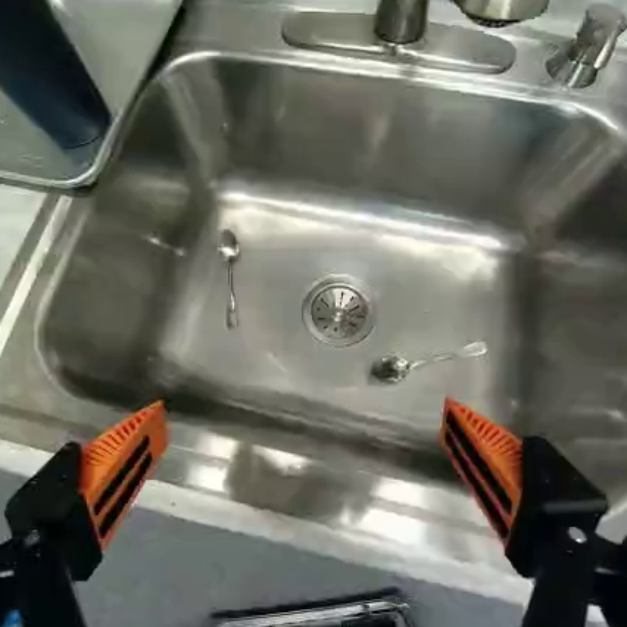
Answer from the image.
Would the drain go between two walls 7 cm apart? Write 1 for yes and 0 for no.

0

